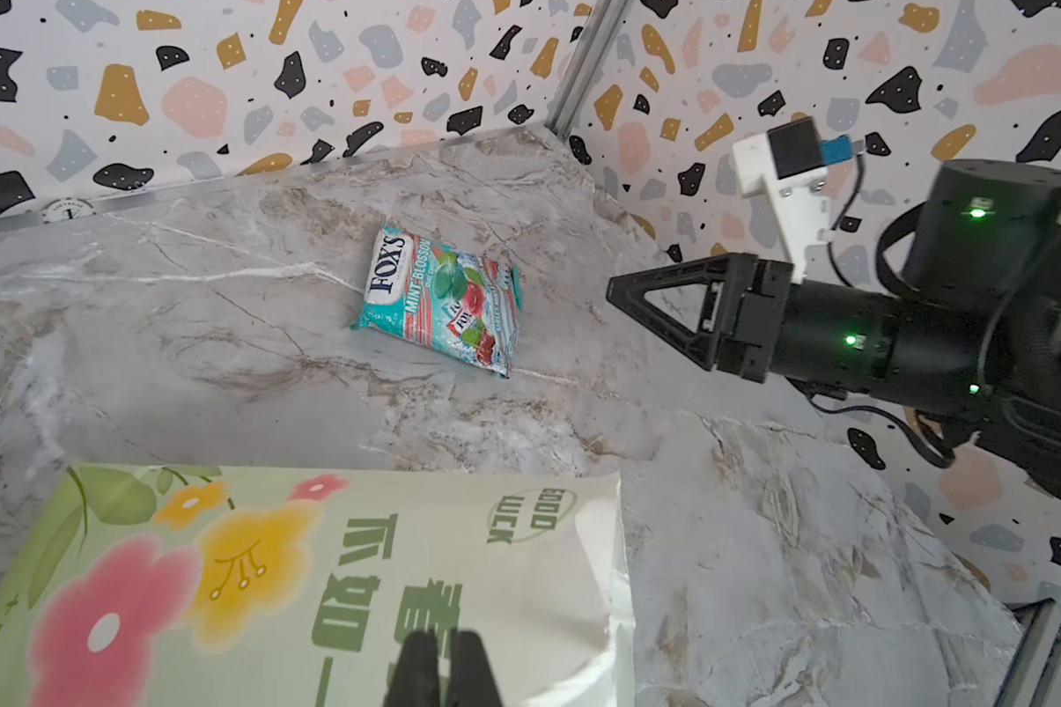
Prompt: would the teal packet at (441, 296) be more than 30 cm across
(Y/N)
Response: N

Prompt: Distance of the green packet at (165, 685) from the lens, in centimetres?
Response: About 17.2 cm

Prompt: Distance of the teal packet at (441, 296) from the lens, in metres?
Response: About 0.514 m

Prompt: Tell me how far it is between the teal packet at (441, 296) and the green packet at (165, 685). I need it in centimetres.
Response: About 37.2 cm

